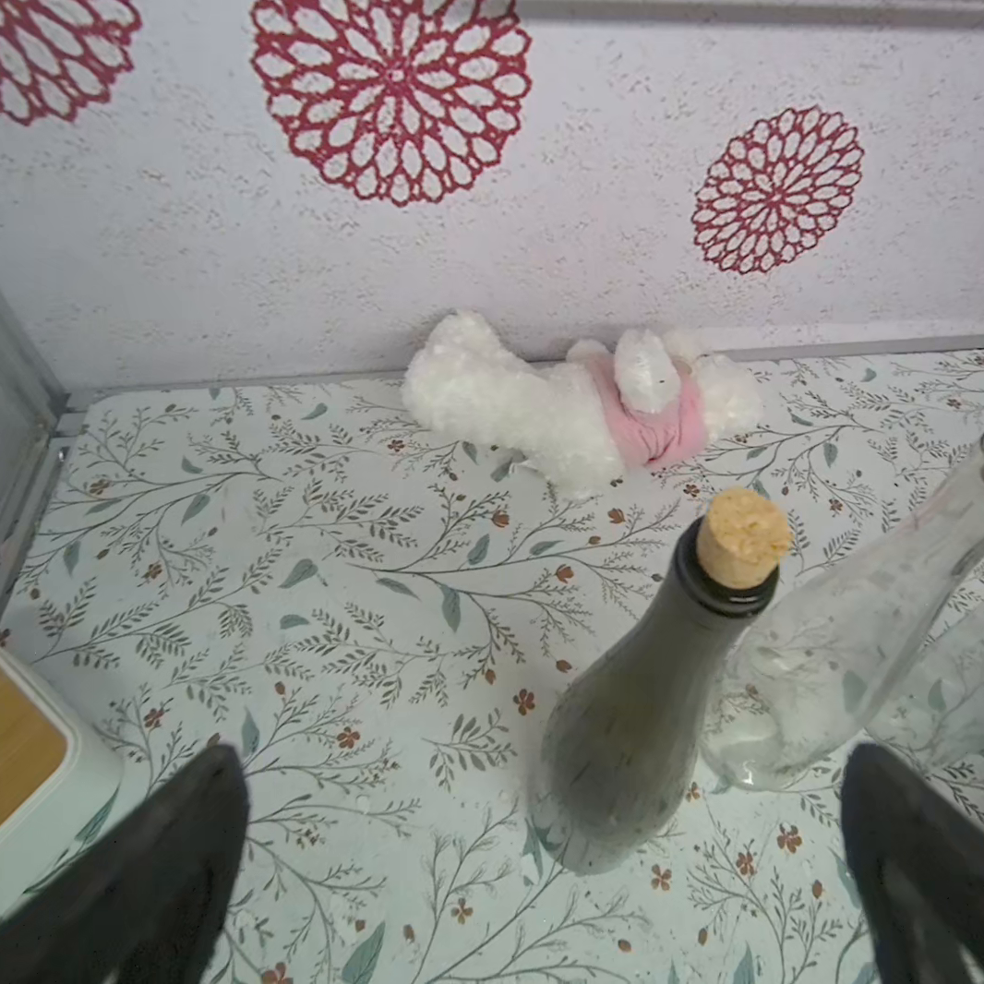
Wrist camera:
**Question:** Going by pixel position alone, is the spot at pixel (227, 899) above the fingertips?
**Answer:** No.

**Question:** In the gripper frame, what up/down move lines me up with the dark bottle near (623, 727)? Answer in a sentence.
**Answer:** The gripper's vertical error to the dark bottle near (623, 727), expressed in its own frame, is 13.0 cm down.

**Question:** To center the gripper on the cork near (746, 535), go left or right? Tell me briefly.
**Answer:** Looks like right.

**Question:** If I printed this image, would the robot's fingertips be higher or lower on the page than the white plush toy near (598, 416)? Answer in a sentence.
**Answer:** In the image, the robot's fingertips appear lower than the white plush toy near (598, 416).

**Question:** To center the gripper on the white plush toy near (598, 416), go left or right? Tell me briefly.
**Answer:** Looks like right.

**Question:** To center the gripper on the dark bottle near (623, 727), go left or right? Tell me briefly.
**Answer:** Looks like right.

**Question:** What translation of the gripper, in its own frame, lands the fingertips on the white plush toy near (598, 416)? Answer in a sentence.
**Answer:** Shift 3.7 cm to the right, 13.6 cm down and 39.0 cm forward.

